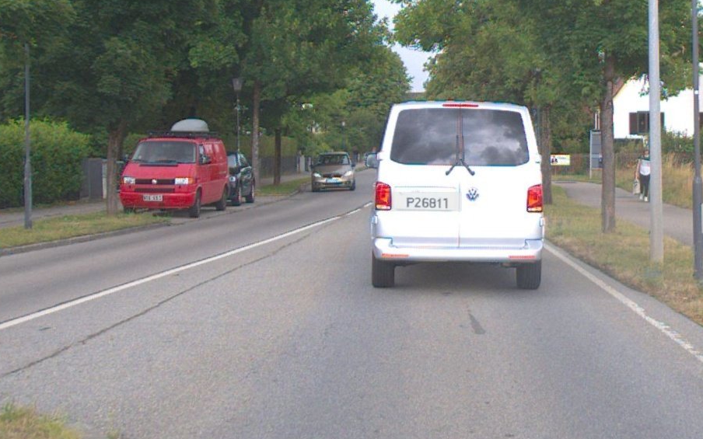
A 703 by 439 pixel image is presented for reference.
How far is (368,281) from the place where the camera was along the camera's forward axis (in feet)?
47.5

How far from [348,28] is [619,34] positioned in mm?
28496

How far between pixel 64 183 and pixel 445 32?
11954mm

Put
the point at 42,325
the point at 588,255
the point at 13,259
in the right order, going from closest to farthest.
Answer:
1. the point at 42,325
2. the point at 588,255
3. the point at 13,259

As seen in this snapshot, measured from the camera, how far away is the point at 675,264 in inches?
626

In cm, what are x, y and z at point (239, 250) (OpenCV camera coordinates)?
(-169, 44, 1952)

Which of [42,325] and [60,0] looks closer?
[42,325]

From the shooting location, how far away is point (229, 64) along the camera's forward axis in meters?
45.1

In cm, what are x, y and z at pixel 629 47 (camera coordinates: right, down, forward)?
(453, -268, 2012)

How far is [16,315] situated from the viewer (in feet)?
39.7

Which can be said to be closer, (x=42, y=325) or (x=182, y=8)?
(x=42, y=325)

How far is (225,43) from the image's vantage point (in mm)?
45402

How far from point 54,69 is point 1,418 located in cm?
1983

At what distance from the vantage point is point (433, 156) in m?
12.8

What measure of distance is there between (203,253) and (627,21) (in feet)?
25.9

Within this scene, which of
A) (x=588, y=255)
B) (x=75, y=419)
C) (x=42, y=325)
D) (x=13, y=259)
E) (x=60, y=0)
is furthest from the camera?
(x=60, y=0)

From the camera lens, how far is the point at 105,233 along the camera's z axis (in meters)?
24.6

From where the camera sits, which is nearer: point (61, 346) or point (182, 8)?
point (61, 346)

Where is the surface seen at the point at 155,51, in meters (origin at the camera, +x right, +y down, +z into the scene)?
(-4.11, -3.39, 26.95)

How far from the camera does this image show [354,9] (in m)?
48.7

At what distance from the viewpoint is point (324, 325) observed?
11.1m

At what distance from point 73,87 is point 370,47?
22408 mm

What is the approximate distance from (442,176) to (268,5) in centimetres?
3563
